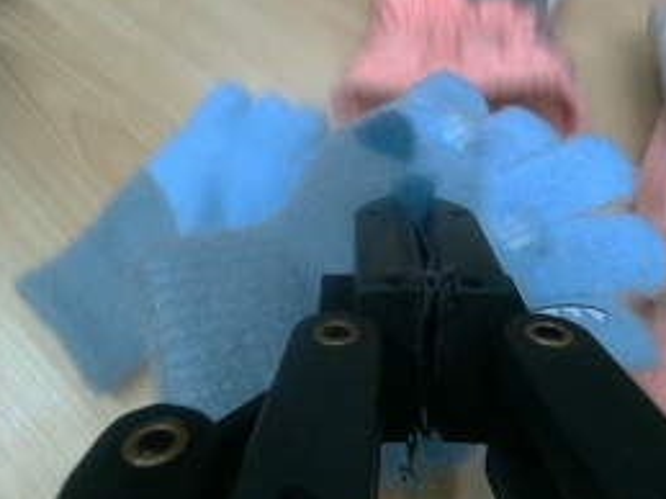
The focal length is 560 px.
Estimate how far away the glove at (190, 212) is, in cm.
22.0
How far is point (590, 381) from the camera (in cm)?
6.1
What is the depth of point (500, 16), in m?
0.227
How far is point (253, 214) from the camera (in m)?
0.221
